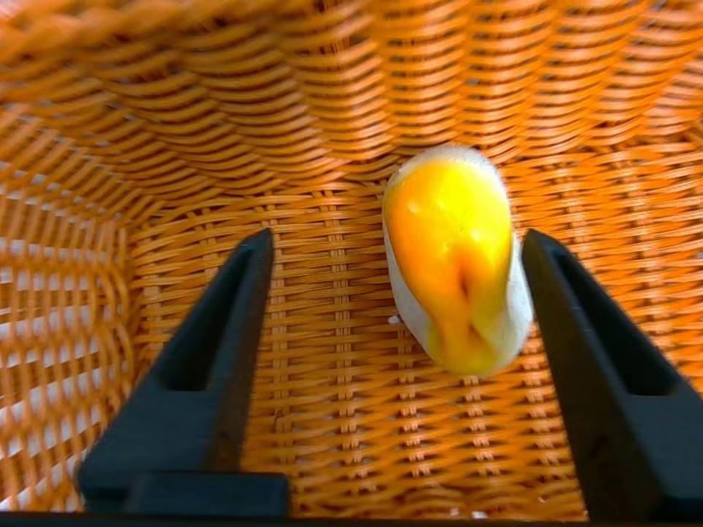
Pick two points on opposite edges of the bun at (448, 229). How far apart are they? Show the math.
Real size ≈ 7.1 cm
Edge pixels: (433, 148), (477, 375)
Size in the image = √((477 - 433)² + (375 - 148)²) = 231 px
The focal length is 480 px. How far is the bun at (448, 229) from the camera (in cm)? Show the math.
Distance from the camera = focal length · real size / size in the image = 480 · 7.1 / 231 = 14.8 cm
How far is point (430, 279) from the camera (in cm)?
13.6
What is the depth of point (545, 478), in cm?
17.1
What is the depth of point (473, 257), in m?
0.133
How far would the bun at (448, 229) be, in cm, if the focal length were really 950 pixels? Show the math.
Distance from the camera = focal length · real size / size in the image = 950 · 7.1 / 231 = 29.2 cm
